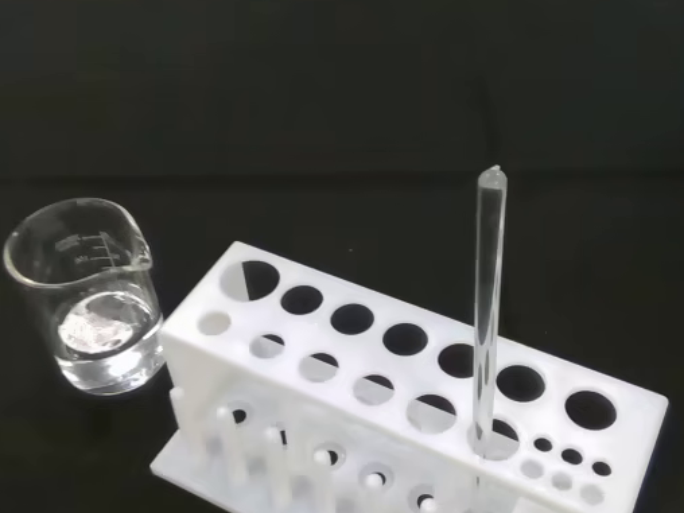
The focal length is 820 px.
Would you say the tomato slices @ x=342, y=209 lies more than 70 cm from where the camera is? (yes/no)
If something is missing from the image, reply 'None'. None
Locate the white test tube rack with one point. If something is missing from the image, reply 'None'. x=415, y=428
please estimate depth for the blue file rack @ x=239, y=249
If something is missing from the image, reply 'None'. None
